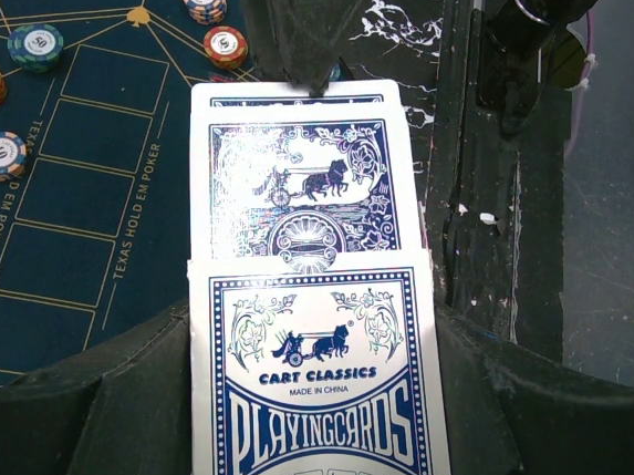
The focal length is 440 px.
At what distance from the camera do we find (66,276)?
374 millimetres

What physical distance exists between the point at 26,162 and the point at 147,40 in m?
0.17

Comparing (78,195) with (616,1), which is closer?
(78,195)

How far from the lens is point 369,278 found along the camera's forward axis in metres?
0.12

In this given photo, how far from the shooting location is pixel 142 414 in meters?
0.05

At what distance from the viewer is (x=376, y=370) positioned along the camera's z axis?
0.361ft

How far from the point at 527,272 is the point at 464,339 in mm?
391

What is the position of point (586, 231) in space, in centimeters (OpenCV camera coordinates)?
(29.3, -0.6, 46.3)

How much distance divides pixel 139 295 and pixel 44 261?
0.09m

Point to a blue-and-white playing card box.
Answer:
(318, 399)

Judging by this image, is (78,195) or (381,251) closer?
(381,251)

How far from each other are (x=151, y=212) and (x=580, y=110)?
0.49 m

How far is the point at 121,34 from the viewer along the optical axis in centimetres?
43.9

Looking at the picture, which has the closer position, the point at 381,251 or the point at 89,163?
the point at 381,251

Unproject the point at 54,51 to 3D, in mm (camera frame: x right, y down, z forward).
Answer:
(-242, -171, 401)

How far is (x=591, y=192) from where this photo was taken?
0.48 meters

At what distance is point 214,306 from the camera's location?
11.3cm

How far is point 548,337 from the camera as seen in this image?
425 mm
